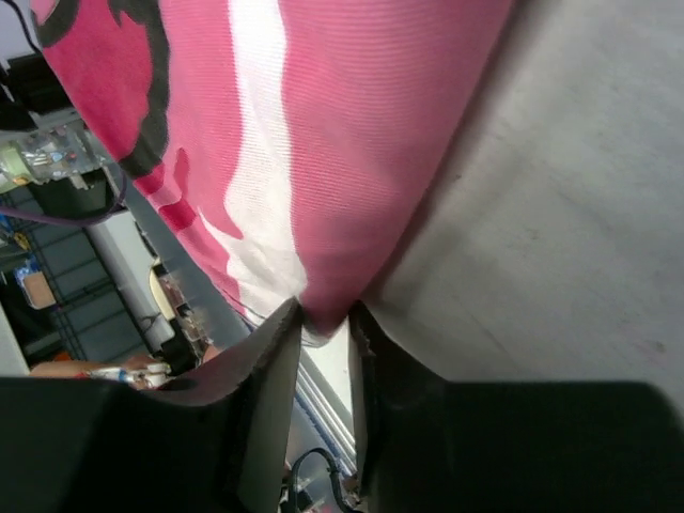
- Camera-wise, the point at <375, 87> or the trousers near <326, 305>, which is closer?
- Pretty sure it's the point at <375, 87>.
- Need to know the nearer one: the point at <19, 301> or the point at <362, 142>.
- The nearer one is the point at <362, 142>.
- What distance separates the point at <326, 496> from the camera?
- That's 34.8 cm.
- Please tell me the depth of the point at <529, 89> as seen from the camera.
- Its depth is about 6.4 cm.
- Out of the point at <25, 86> and the point at <30, 386>, which is closer in?
- It's the point at <30, 386>.
